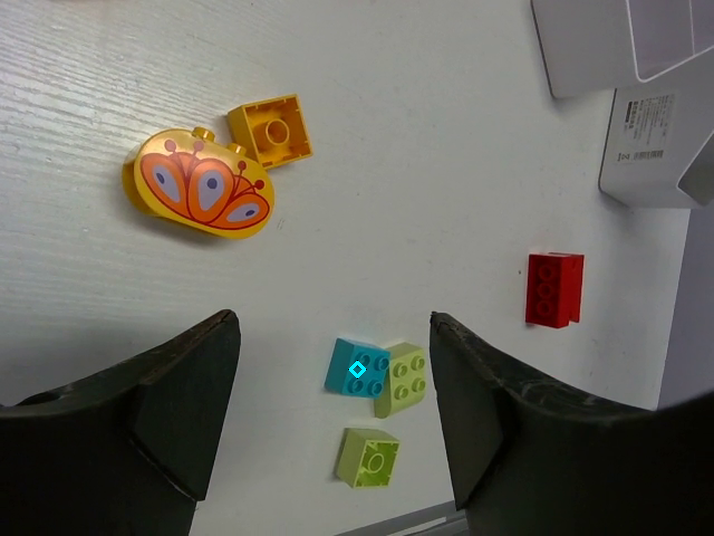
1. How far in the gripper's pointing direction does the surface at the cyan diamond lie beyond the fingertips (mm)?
43
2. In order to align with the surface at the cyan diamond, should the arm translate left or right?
right
